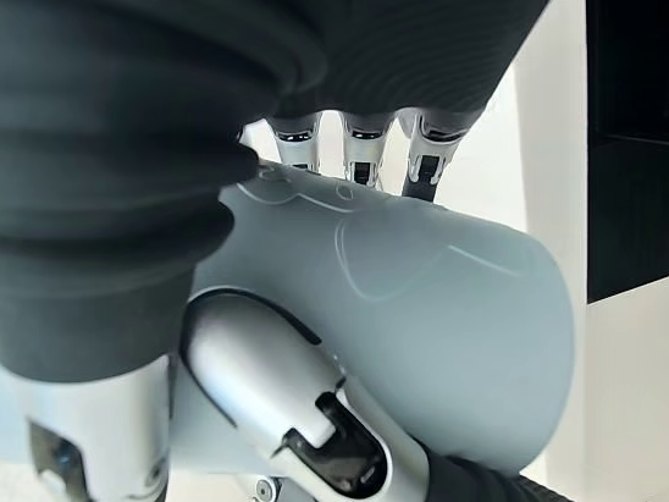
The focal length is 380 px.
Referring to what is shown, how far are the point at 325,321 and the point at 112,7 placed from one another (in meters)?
0.076

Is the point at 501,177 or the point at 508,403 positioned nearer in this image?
the point at 508,403

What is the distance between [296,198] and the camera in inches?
4.15

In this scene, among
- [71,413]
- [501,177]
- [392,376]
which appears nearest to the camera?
[71,413]

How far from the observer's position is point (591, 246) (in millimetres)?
351

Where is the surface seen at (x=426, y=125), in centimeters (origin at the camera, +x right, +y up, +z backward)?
(2.5, 3.4, -10.8)

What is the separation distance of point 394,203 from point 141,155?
7.8 centimetres

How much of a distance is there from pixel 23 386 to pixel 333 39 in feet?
0.247

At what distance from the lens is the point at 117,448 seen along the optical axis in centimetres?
7.0

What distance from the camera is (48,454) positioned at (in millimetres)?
67

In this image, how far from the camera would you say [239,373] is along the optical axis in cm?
8.1

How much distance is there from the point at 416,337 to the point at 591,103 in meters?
0.284

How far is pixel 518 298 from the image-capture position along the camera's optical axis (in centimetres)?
10.9

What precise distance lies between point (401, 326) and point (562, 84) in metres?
0.225

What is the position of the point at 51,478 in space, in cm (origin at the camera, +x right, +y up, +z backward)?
(-5.3, -4.3, -6.9)

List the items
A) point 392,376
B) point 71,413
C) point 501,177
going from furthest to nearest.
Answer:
1. point 501,177
2. point 392,376
3. point 71,413

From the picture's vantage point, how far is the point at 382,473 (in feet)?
0.276

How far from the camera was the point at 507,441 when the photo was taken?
10.1 centimetres

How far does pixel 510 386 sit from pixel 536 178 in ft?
0.700

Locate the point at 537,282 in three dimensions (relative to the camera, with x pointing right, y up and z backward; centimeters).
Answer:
(5.8, -0.9, -11.2)

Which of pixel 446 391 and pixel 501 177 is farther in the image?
pixel 501 177

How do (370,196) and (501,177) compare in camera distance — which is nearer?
(370,196)

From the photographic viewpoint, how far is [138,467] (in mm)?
75
